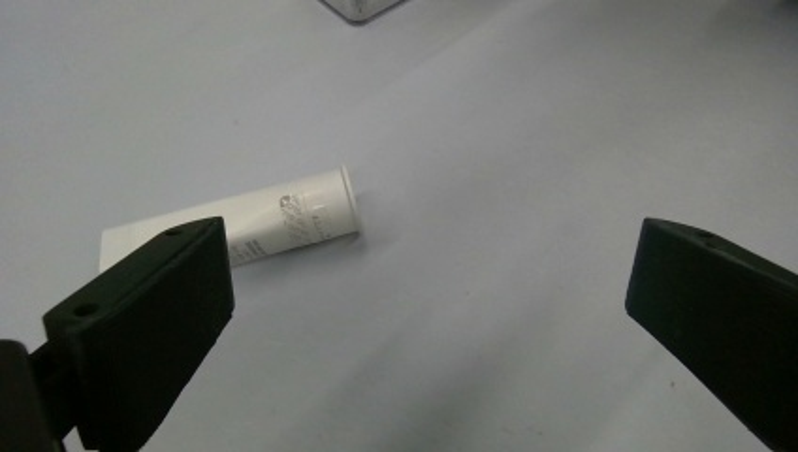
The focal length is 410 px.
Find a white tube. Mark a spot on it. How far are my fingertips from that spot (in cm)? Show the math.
Where the fingertips would meet: pixel (433, 253), depth ≈ 11.4 cm
White tube: pixel (288, 215), depth ≈ 14.0 cm
Ahead = object depth - fingertip depth = 14.0 - 11.4 = 2.6 cm
Right of the fingertips ≈ -4.7 cm
Down from the fingertips ≈ -1.1 cm
Straight-line distance = sqrt(ahead^2 + right^2 + down^2) = sqrt(2.6^2 + (-4.7)^2 + (-1.1)^2) = 5.5 cm
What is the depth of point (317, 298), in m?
0.15
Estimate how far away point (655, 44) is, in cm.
21.0
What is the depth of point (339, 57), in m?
0.21
